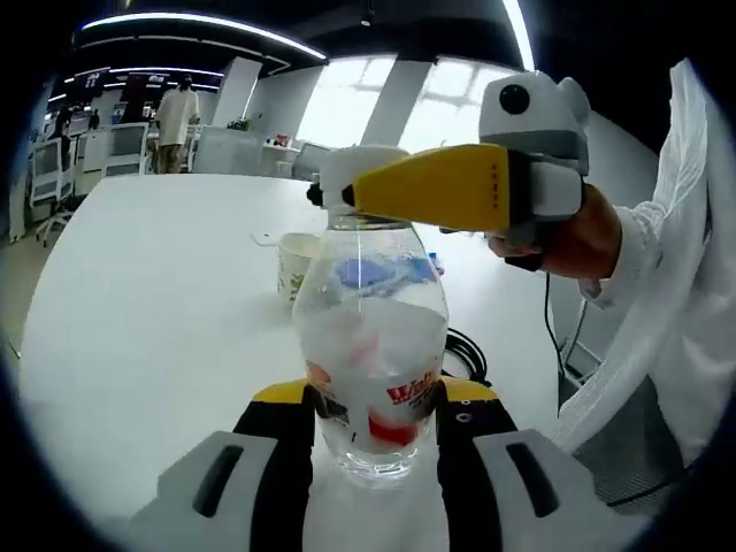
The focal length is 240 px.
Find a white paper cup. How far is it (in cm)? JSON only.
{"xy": [294, 255], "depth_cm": 25.5}
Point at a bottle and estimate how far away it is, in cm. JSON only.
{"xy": [369, 305], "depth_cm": 7.4}
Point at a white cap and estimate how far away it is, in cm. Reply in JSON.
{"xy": [343, 166], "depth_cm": 6.7}
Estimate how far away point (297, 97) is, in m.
3.792
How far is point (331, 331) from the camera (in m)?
0.077
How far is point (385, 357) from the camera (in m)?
0.076
